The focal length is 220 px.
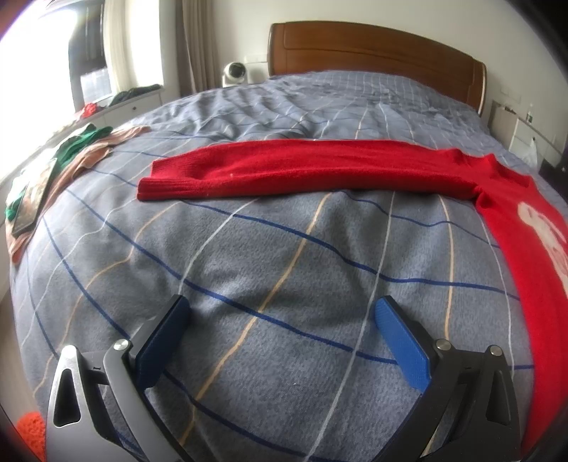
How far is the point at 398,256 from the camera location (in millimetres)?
111

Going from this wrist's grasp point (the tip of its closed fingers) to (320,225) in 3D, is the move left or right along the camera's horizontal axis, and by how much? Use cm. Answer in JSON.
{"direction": "right", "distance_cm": 2.3}

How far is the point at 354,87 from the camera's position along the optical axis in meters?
0.98

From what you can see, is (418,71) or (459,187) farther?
(418,71)

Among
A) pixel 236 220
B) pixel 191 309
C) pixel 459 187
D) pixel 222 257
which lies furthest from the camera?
pixel 459 187

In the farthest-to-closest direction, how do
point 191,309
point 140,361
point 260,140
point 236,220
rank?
point 260,140
point 236,220
point 191,309
point 140,361

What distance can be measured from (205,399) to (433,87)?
1.88 meters

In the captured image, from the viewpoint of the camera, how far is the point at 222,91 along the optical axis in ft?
2.05

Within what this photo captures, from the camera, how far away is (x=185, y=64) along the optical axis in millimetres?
1473

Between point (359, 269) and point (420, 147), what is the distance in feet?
0.80

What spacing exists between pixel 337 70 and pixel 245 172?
1.68 m

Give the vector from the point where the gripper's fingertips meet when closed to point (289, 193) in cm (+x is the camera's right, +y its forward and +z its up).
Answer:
(0.6, 2.6, 6.5)

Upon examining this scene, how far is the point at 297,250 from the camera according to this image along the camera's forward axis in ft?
0.38

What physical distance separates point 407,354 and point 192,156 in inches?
8.83

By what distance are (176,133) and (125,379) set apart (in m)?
0.35

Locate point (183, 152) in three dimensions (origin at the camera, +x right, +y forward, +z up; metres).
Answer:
(-0.112, 0.217, 0.093)

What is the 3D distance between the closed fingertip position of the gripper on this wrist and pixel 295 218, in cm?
4.6

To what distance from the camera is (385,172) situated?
0.16 meters

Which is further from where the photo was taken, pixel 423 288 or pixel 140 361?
pixel 423 288

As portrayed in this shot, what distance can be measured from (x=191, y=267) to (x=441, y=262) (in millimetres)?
143

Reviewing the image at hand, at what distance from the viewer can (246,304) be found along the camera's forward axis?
0.302 feet

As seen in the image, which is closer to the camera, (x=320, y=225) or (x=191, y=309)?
(x=191, y=309)

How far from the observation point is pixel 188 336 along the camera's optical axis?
0.08 meters

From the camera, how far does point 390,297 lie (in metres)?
0.09

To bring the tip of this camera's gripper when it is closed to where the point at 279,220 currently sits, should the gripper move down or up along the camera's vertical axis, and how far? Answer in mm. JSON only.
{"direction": "up", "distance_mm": 44}

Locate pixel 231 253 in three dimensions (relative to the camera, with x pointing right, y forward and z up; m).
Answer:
(-0.027, 0.113, -0.010)

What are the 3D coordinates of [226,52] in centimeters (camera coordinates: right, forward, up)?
(-56.2, 157.6, 184.2)
